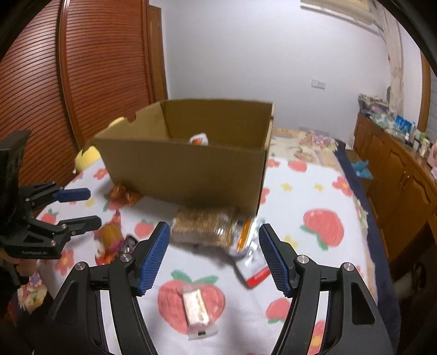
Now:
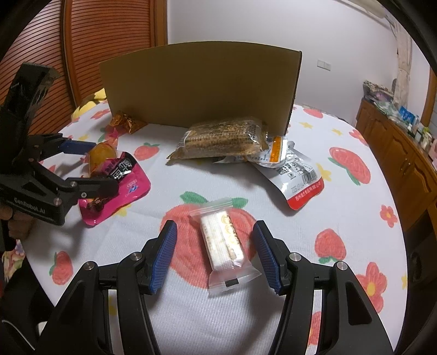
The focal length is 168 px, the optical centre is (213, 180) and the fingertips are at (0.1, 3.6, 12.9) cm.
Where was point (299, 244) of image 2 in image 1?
[254, 311]
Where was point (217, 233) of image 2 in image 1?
[192, 304]
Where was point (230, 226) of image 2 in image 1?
[201, 301]
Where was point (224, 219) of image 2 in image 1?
[197, 296]
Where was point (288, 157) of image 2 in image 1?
[252, 244]
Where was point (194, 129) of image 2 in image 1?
[179, 217]
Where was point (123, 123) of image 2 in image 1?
[122, 195]
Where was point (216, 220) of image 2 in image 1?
[192, 296]
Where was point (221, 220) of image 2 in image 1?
[195, 296]
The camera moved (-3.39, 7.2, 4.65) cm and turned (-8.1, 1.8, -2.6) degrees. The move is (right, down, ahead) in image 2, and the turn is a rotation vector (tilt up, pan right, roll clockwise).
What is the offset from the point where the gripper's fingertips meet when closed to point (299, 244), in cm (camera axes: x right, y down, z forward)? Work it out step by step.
In image 1: (254, 311)
Lens distortion: large, but it has little effect on this depth
Without the rotation = (254, 311) rotated by (8.1, -1.8, 2.6) degrees = (240, 277)
Parallax in x = 240 − 299 = -59 px
Pixels from centre = 240 − 213 = 27 px
Depth = (focal length × move right − pixels from centre × move ahead) ÷ parallax = (168 × (-3.39) − 27 × 4.65) ÷ (-59) = (-569.52 − 125.55) ÷ (-59) = -695.07 ÷ (-59) = 11.8 cm
Right of the camera ≈ 7.0 cm
Down from the camera ≈ 5.3 cm
Offset = (right, down, depth) − fingertips = (7.0, 5.3, 11.8) − (0.1, 3.6, 12.9) = (6.9, 1.7, -1.1) cm
Would the fingertips close on that exact spot? no
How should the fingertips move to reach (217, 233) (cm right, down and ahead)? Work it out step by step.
In image 1: (192, 304)
Lens distortion: too large to triangulate
Estimated depth ≈ 10.7 cm
Right of the camera = (x − centre x) × depth ÷ focal length = (217 − 213) × 10.7 ÷ 168 = 0.3 cm
Down from the camera = (y − centre y) × depth ÷ focal length = (233 − 180) × 10.7 ÷ 168 = 3.4 cm
Offset = (right, down, depth) − fingertips = (0.3, 3.4, 10.7) − (0.1, 3.6, 12.9) = (0.2, -0.2, -2.2) cm
Would the fingertips close on that exact spot? yes
